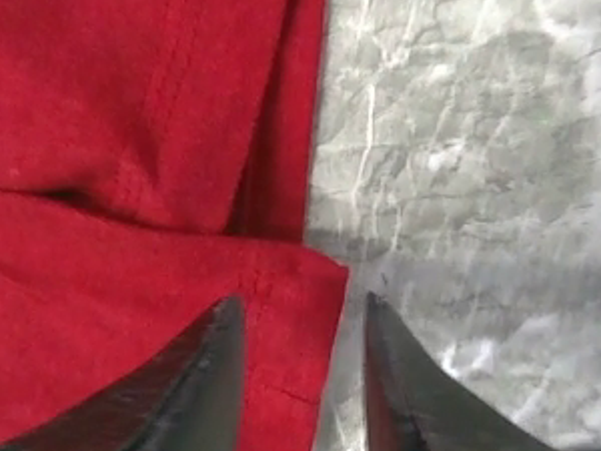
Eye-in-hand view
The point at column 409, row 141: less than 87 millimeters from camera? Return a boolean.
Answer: false
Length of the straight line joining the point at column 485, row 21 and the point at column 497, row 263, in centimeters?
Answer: 5.4
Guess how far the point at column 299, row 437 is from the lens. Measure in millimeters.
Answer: 191
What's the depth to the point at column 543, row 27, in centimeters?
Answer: 16.3
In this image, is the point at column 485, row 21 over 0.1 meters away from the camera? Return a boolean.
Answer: true
